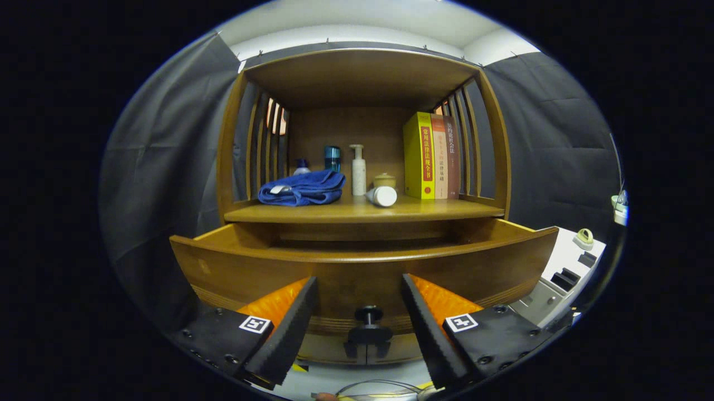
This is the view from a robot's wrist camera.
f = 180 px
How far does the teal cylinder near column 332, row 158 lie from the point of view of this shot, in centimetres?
59.5
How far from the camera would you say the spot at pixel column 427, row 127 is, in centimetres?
46.8
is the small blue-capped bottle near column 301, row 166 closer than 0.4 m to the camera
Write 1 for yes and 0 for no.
0
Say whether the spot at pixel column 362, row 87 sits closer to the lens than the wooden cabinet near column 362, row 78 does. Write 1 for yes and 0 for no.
0
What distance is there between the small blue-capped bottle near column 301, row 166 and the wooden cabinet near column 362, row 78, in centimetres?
39.3
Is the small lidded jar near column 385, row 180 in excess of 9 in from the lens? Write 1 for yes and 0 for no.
1
